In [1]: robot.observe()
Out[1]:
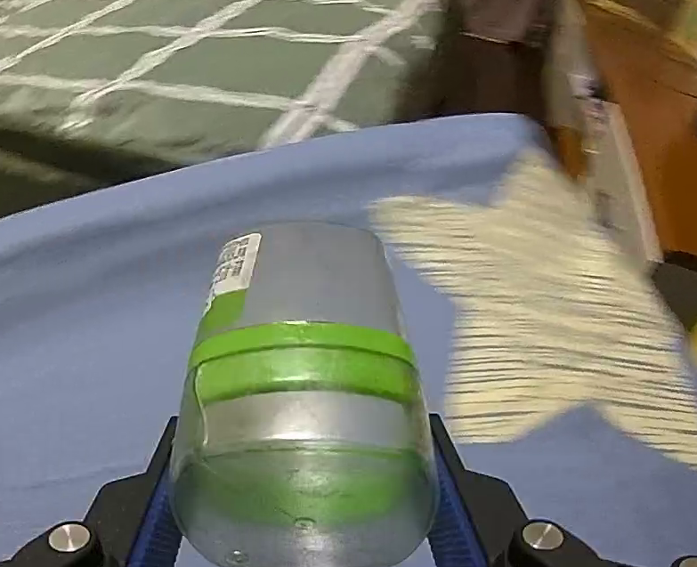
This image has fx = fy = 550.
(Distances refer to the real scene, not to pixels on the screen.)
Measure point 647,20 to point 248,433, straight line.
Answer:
196.1 cm.
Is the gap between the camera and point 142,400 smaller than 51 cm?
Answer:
Yes.
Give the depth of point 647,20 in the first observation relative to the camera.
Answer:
148.3 cm.
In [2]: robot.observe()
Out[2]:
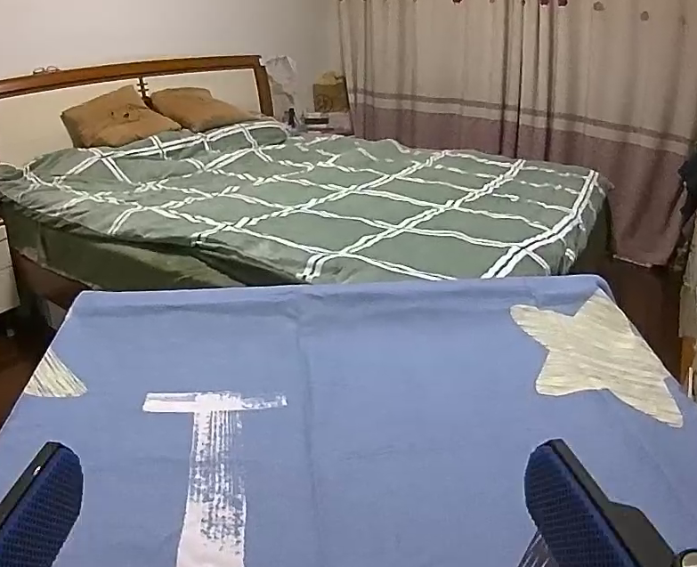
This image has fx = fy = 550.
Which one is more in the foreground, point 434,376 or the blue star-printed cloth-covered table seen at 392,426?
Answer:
The blue star-printed cloth-covered table seen at 392,426.
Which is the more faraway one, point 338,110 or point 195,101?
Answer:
Point 338,110.
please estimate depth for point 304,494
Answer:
34.6 cm.
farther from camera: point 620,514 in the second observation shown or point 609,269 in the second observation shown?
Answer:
Point 609,269 in the second observation shown.
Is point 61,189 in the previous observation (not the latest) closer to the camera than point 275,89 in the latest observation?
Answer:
Yes.
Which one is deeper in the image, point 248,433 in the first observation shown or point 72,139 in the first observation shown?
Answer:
Point 72,139 in the first observation shown.
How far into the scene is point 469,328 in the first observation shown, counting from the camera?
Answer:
27.0 cm.
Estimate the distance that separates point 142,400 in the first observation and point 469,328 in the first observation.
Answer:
16.0 cm.
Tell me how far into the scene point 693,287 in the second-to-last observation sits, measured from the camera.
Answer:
62.4 cm.
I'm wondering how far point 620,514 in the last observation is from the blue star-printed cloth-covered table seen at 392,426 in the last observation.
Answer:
34.1 cm.
